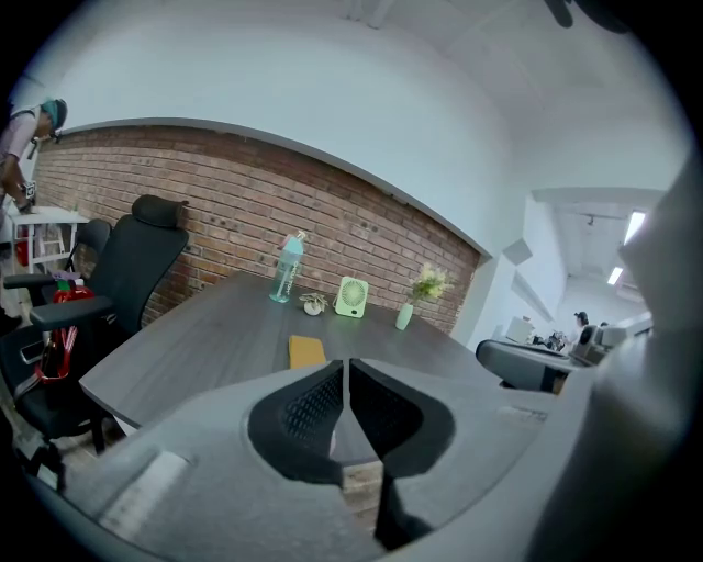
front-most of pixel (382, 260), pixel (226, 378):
pixel (226, 378)
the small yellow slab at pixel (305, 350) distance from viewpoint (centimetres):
35
